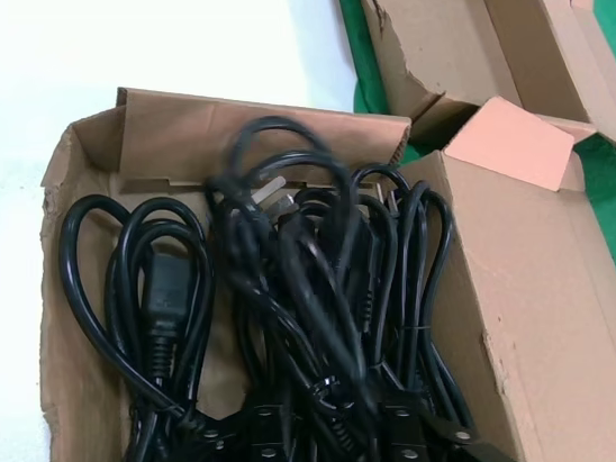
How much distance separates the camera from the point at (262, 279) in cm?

18.1

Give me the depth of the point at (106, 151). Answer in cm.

22.0

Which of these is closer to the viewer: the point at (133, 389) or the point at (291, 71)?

point at (133, 389)

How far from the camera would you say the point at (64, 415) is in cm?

15.6

